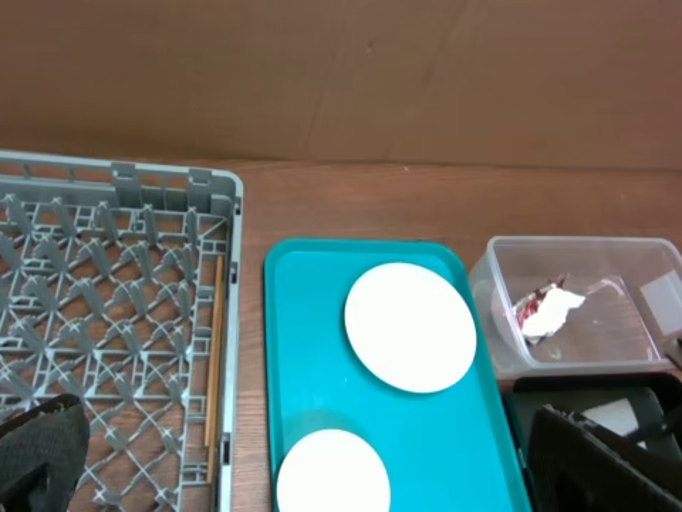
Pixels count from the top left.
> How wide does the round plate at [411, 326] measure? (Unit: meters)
0.185
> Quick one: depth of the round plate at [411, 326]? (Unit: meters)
0.638
